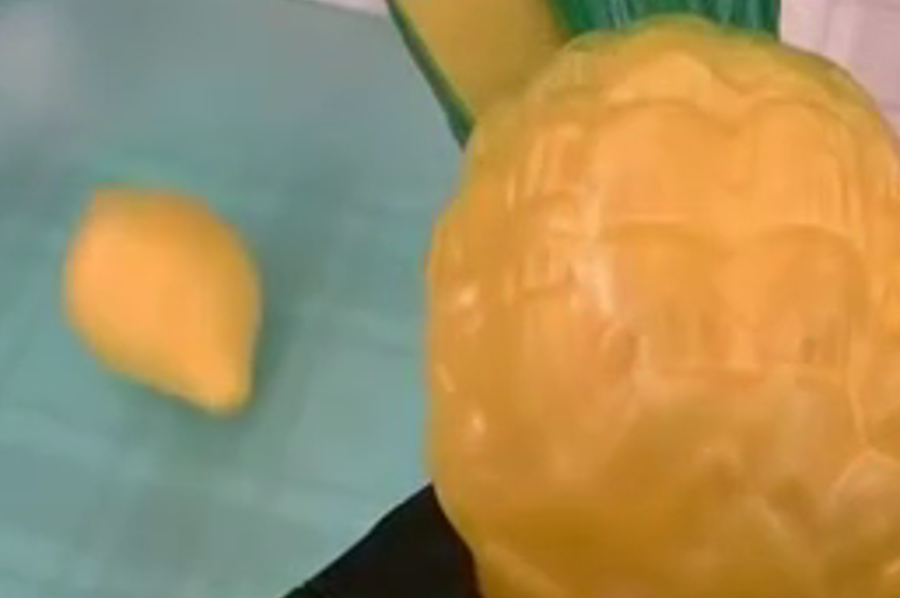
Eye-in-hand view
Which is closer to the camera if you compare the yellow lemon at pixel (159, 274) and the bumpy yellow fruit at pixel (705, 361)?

bumpy yellow fruit

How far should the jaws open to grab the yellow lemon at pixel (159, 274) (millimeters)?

47

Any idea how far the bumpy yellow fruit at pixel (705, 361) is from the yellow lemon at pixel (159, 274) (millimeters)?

218

